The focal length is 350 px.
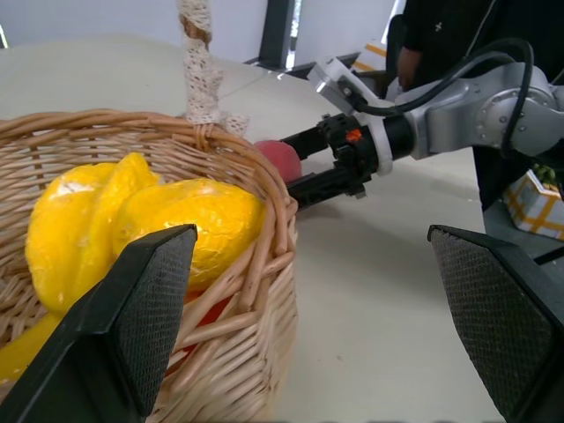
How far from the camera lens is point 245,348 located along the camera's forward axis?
0.124m

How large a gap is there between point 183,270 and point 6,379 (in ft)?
0.386

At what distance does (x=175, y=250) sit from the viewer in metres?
0.089

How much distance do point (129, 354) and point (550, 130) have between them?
31.8cm

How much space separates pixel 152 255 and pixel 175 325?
0.022m

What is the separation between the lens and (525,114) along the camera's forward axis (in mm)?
259

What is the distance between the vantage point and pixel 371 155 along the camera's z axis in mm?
282

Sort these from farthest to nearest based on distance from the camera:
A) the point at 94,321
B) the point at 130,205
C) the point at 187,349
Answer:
1. the point at 130,205
2. the point at 187,349
3. the point at 94,321

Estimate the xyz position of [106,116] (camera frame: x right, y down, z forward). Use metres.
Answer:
(-0.114, -0.062, 0.222)

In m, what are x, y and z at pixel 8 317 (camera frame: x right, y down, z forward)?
(-0.156, 0.060, 0.195)

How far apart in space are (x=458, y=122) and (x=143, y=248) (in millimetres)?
279

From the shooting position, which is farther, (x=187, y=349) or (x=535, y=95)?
(x=535, y=95)

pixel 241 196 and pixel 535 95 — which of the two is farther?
pixel 535 95

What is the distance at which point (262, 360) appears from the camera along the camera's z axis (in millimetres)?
139

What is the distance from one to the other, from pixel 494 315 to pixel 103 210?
0.164m

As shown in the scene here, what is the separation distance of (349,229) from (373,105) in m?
0.108

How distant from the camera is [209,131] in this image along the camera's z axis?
21.3 centimetres

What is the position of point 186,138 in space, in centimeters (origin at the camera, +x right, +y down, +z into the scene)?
(-6.1, -4.7, 22.0)

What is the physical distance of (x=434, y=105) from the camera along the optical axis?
0.283 m

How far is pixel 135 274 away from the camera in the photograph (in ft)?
0.226

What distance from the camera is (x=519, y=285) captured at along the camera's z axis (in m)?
0.066

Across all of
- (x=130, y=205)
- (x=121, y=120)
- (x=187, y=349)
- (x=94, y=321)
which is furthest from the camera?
(x=121, y=120)

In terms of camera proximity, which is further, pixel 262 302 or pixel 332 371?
pixel 332 371
